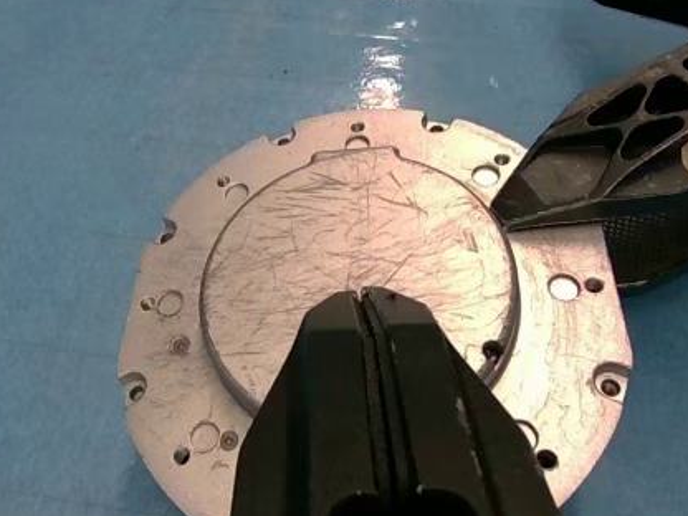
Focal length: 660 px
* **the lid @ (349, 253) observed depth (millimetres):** 120
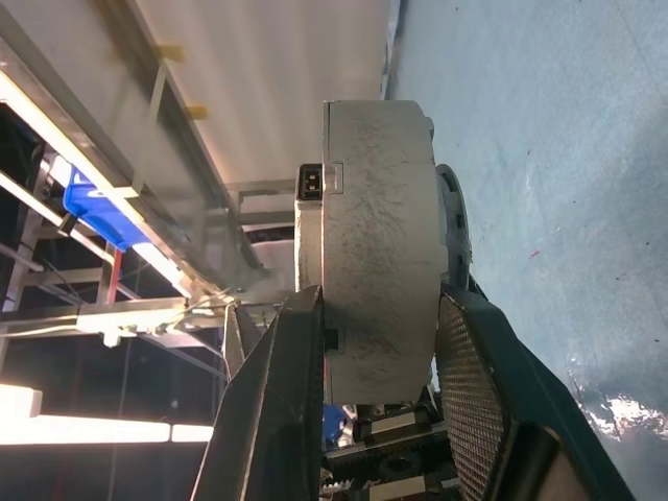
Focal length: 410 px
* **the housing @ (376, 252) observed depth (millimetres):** 89
